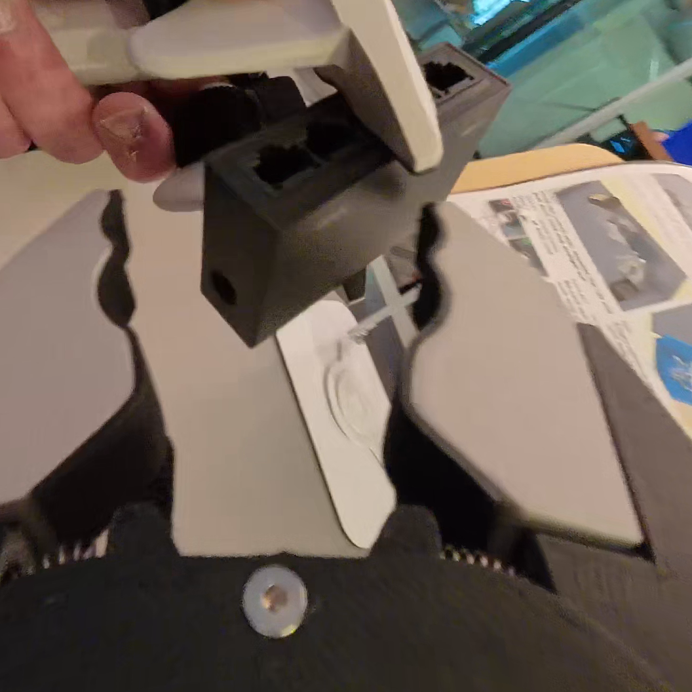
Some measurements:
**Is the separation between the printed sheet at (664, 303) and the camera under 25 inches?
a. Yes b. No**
a

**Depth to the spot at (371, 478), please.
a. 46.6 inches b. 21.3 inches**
b

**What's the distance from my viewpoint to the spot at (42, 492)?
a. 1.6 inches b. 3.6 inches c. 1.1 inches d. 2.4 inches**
d

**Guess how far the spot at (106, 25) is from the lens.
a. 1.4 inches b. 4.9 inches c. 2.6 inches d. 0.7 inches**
b

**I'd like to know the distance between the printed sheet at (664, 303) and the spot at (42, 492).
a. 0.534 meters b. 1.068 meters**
a

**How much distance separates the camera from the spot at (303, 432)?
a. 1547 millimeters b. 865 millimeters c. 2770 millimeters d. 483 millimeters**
d

